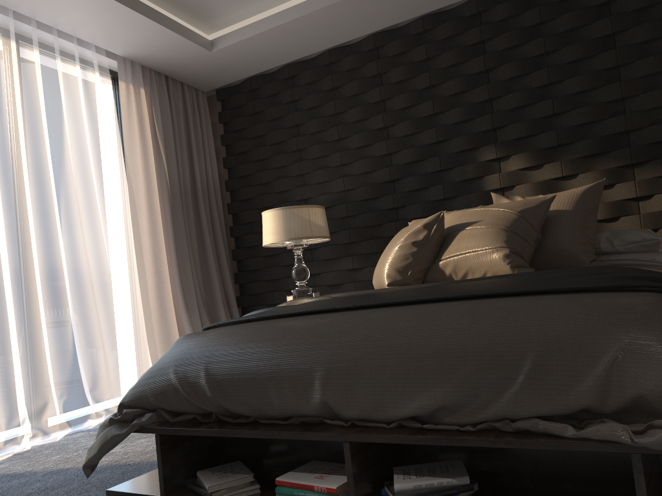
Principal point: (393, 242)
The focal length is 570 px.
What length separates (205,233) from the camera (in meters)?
4.58

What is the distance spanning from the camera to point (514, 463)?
1698mm

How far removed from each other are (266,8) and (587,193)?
8.46 ft

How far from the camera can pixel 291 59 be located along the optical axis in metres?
4.49

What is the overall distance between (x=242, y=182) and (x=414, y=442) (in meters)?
3.70

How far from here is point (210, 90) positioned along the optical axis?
16.2 feet

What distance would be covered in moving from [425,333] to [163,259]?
306cm

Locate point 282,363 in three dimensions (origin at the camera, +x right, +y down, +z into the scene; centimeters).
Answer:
(-36, 39, 181)

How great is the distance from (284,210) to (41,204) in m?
1.42

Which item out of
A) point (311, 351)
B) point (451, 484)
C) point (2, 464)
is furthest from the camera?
point (2, 464)

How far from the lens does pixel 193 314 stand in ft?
14.2

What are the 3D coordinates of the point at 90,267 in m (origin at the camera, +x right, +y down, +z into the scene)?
(-1.95, 0.16, 3.66)

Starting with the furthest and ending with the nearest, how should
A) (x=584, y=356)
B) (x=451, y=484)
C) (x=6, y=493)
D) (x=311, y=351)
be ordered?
(x=6, y=493), (x=311, y=351), (x=451, y=484), (x=584, y=356)

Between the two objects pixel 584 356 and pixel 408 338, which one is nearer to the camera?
pixel 584 356

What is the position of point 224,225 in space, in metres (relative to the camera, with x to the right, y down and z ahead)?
(-1.46, -0.14, 4.88)

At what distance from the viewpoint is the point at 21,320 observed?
10.4 ft

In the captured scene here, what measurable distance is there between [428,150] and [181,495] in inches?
106

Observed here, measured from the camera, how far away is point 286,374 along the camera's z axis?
179 cm

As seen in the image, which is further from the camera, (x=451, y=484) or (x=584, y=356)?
(x=451, y=484)

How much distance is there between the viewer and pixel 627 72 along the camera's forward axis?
338 cm

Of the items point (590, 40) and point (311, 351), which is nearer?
point (311, 351)

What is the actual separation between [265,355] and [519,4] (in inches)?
114

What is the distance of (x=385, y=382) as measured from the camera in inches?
63.7
